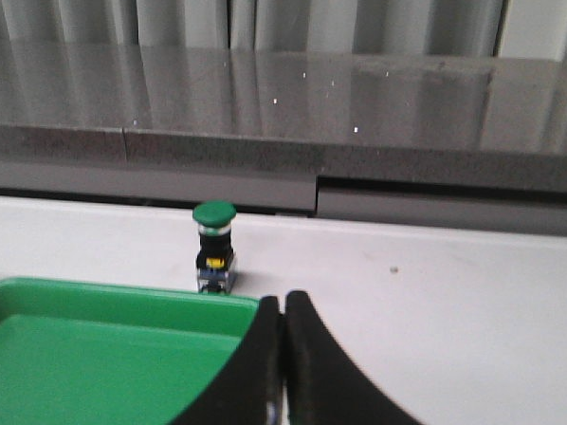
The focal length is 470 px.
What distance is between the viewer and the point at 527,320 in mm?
406

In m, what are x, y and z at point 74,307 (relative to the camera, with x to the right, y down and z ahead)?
(-0.173, 0.079, 0.391)

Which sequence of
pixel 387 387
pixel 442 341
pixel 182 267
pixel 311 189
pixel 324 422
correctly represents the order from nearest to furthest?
1. pixel 324 422
2. pixel 387 387
3. pixel 442 341
4. pixel 182 267
5. pixel 311 189

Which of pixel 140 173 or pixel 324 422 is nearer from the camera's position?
pixel 324 422

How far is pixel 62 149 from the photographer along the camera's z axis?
54.7 centimetres

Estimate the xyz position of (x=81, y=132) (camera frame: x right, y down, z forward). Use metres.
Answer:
(-0.232, -0.092, 0.534)

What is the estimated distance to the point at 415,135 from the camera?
534mm

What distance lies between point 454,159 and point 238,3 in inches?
28.10

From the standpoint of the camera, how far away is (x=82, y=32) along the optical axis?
1.07 m

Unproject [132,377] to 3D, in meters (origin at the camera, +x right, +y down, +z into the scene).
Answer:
(-0.109, 0.118, 0.340)

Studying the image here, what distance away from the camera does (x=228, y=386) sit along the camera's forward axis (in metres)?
0.07

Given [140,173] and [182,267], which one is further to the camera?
[140,173]

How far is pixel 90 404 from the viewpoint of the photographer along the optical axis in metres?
0.32

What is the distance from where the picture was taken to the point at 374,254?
490 millimetres

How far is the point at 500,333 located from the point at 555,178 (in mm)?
196

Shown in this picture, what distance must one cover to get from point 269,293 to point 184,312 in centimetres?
8.5

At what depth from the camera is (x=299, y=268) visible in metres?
0.47

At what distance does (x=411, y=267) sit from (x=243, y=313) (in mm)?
189

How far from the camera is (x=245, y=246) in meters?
0.50

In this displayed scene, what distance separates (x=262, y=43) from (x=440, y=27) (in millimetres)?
389

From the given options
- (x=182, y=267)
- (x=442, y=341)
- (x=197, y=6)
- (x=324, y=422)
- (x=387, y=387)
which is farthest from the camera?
(x=197, y=6)
